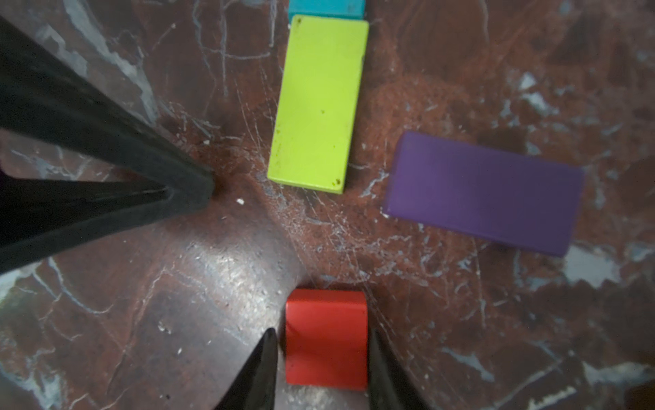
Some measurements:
* **the spot at (294,85) distance to camera:** 0.088 m
* **lens-to-spot at (476,251) distance:** 0.093 m
* **closest between the spot at (83,214) and the spot at (243,136):** The spot at (83,214)
* **the spot at (392,317) observed depth:** 0.096 m
* **the spot at (546,172) camera distance:** 0.078 m
* **the spot at (442,50) depth value:** 0.096 m
